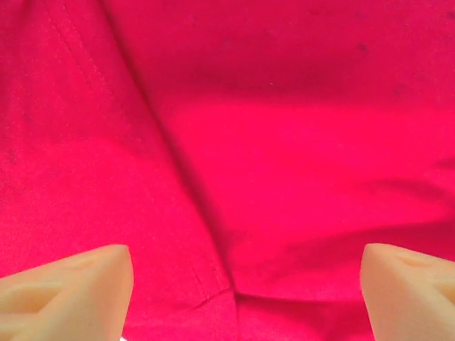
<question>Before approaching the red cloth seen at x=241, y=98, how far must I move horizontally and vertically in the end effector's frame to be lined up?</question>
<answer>0.001 metres left and 0.024 metres up</answer>
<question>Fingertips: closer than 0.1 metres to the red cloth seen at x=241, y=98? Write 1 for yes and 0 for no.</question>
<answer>1</answer>
